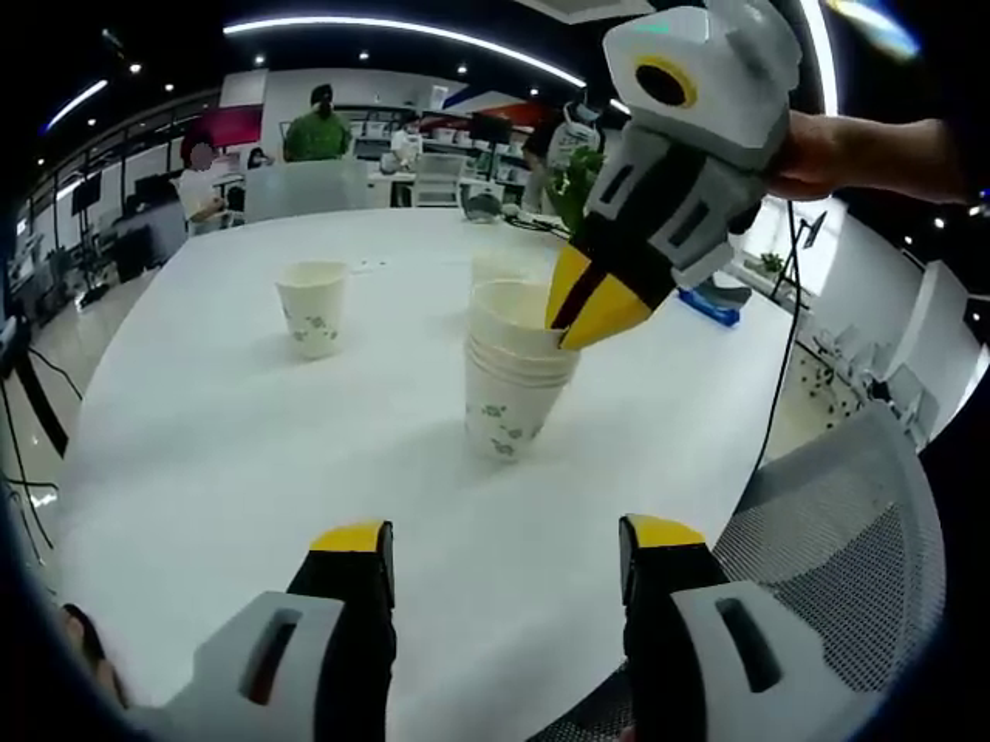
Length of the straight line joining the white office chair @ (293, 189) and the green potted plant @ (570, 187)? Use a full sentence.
In the real scene, the white office chair @ (293, 189) and the green potted plant @ (570, 187) are separated by 0.873 m, point to point.
